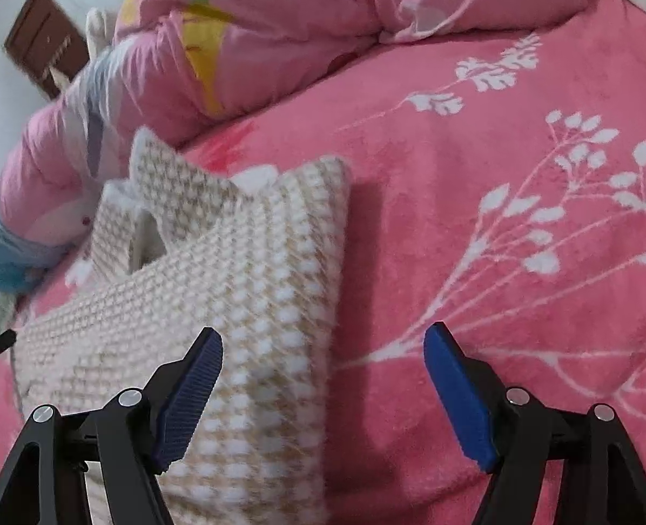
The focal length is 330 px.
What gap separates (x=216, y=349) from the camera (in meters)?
0.115

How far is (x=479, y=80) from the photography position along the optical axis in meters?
0.222

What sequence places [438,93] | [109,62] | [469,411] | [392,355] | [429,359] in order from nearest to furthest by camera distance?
[469,411]
[429,359]
[392,355]
[438,93]
[109,62]

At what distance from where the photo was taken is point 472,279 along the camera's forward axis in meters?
0.140

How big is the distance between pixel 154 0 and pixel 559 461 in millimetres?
582

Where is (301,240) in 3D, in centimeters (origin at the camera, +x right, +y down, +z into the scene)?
(-1.1, -1.1, 16.8)

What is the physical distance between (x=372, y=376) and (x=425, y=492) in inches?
2.22

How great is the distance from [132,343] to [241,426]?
116mm

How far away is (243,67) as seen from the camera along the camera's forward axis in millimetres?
373

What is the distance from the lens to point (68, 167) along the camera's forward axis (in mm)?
468

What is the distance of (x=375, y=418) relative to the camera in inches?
4.98

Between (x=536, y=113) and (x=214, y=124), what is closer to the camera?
(x=536, y=113)

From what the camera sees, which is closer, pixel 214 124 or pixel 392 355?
pixel 392 355

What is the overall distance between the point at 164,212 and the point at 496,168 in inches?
9.90

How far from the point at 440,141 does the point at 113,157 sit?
52.7 cm

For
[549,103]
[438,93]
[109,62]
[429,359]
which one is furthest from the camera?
[109,62]

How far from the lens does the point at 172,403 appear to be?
2.99 inches

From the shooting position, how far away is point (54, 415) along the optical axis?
0.065 metres

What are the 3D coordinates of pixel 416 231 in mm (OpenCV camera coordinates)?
(49, -16, 173)

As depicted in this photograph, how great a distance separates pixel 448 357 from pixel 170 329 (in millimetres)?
151

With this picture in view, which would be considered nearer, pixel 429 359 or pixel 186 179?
pixel 429 359

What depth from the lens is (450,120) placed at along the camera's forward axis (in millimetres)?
210

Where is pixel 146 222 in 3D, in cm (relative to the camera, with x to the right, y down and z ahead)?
(-16.9, -3.7, 28.7)
